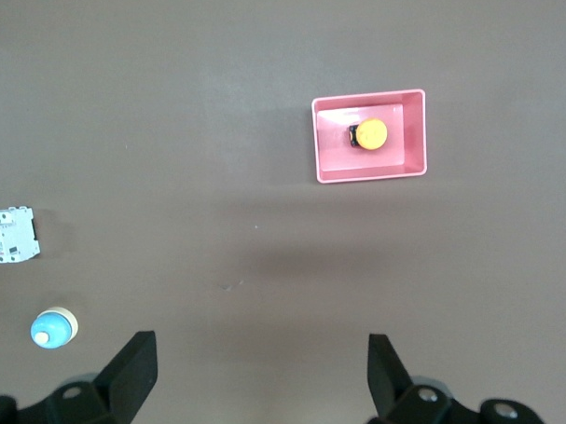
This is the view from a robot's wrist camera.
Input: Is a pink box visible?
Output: yes
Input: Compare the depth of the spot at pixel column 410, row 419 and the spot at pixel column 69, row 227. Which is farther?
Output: the spot at pixel column 69, row 227
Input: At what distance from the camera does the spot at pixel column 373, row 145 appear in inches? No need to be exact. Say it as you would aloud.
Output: eighteen inches
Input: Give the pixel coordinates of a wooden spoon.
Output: not in this picture
